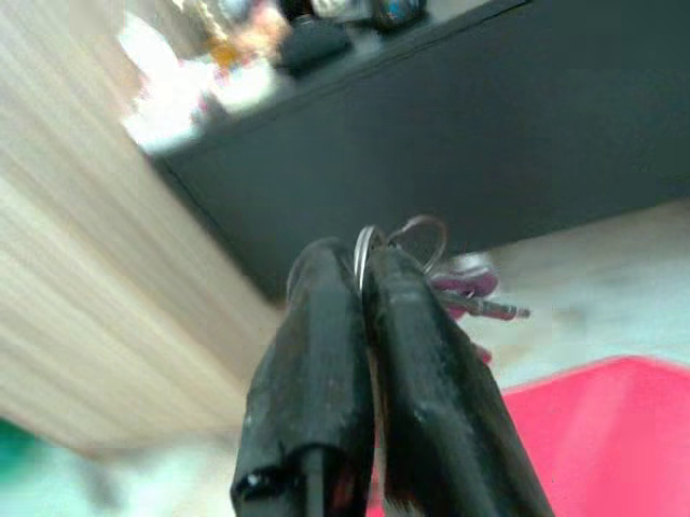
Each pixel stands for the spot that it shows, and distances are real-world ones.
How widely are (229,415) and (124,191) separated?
0.431 m

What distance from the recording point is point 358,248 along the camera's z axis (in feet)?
0.301

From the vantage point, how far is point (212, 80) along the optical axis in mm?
671

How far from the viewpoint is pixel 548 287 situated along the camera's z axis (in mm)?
870

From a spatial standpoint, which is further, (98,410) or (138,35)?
(98,410)

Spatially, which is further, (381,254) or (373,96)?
(373,96)

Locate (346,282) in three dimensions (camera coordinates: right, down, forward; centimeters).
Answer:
(0.1, 0.6, 7.1)

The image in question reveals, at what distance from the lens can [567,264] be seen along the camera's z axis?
0.886 meters

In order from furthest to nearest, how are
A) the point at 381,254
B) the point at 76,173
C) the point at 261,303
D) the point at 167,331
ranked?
the point at 261,303 > the point at 167,331 > the point at 76,173 > the point at 381,254

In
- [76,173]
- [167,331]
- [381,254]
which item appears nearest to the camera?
[381,254]

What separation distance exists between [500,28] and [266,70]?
0.307 m

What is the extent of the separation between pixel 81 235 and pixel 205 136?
0.674 feet

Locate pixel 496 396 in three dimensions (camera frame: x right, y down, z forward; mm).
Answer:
(22, 22, 62)

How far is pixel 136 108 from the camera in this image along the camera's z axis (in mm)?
648

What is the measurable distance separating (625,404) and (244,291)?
0.604 meters

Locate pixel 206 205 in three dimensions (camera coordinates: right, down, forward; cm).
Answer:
(-21.0, -6.6, 68.2)

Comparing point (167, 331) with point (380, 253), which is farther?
point (167, 331)

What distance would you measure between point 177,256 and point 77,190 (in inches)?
6.26

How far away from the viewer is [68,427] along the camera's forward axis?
2.988 feet

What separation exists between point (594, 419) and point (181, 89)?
62.1cm

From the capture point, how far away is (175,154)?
63.0 cm

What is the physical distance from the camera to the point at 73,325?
25.79 inches

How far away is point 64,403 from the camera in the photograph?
840 millimetres
